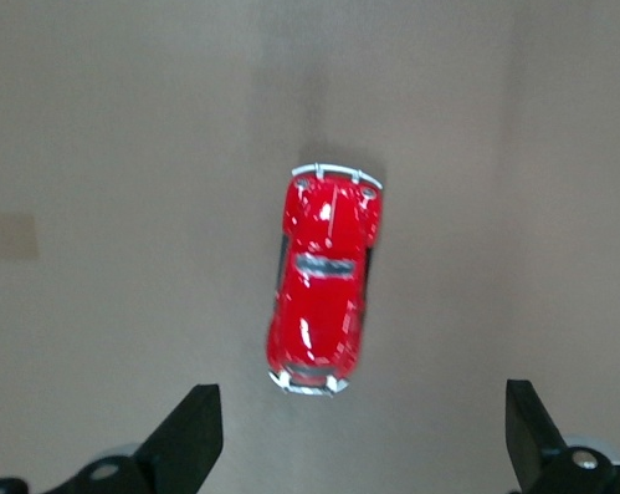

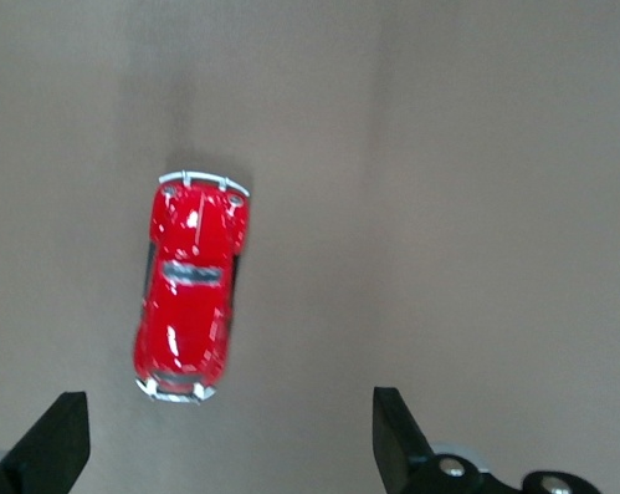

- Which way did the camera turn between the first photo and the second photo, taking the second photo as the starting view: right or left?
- Left.
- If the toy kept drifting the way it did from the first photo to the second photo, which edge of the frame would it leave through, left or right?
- Left.
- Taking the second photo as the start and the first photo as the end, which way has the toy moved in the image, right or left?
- Right.
